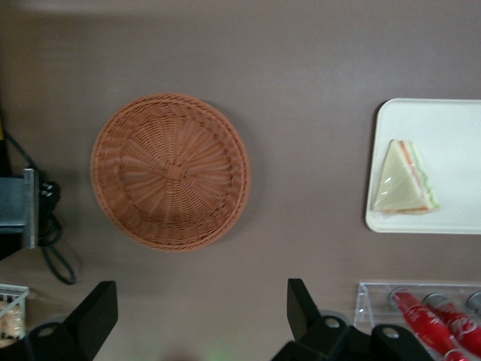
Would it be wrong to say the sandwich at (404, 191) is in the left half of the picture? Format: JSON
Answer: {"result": "yes"}
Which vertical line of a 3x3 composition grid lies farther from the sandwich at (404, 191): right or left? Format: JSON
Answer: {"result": "left"}
